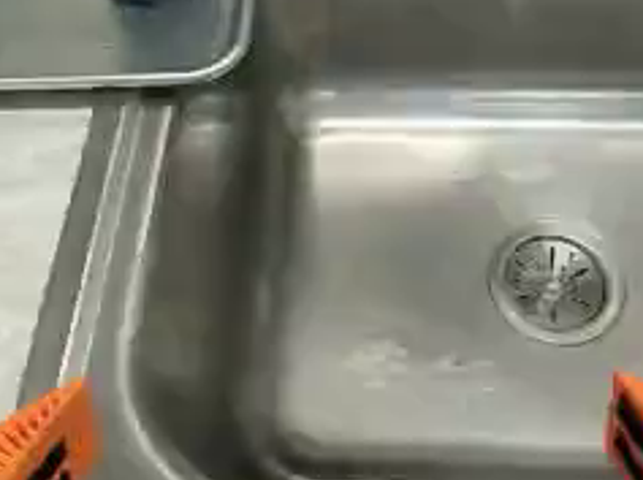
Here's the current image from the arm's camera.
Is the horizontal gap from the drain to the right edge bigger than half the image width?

no

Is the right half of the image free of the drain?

no

